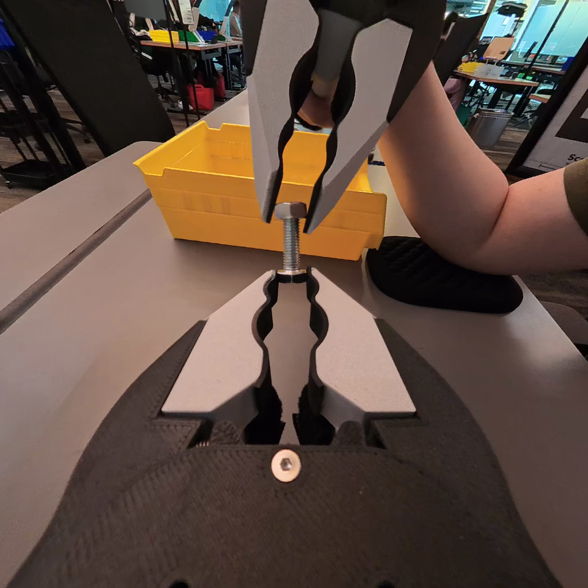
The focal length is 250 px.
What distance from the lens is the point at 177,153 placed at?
1.143 feet

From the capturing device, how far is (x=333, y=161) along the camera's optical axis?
11.9 cm

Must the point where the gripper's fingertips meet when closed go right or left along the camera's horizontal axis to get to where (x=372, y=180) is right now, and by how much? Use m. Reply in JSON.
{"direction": "right", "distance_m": 0.178}

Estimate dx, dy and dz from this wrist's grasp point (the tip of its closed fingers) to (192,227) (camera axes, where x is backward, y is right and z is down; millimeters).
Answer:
(-176, -135, -75)

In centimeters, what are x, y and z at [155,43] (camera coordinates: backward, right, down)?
(-296.1, -166.7, -300.1)

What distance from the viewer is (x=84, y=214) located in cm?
37.9

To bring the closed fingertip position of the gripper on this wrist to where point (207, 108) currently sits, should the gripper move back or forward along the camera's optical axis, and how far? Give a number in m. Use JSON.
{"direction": "forward", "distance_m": 3.628}

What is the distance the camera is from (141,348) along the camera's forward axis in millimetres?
230

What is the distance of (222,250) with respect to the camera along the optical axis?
0.342m

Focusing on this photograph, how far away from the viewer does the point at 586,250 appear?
23.0 cm

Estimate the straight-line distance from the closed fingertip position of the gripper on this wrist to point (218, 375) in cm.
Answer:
9.1

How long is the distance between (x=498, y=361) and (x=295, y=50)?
0.303 metres

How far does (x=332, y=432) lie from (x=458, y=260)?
26.1 centimetres

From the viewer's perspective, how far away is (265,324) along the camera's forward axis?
105mm

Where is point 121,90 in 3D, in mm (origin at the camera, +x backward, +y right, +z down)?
(-760, -531, -626)

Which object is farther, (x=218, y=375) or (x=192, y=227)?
(x=192, y=227)

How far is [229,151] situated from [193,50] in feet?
14.147

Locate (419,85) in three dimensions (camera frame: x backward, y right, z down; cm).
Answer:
(-21.2, 10.8, -18.0)

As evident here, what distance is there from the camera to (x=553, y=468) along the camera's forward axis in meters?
0.185

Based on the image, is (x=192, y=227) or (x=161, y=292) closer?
(x=161, y=292)

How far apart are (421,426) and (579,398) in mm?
290

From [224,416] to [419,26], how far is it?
181mm

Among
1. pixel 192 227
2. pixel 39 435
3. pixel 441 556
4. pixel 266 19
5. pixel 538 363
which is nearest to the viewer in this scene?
pixel 441 556

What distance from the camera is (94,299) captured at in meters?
0.266

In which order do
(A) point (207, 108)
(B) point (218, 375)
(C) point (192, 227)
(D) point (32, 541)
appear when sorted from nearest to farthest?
(B) point (218, 375) < (D) point (32, 541) < (C) point (192, 227) < (A) point (207, 108)

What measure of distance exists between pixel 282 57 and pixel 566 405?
13.43 inches
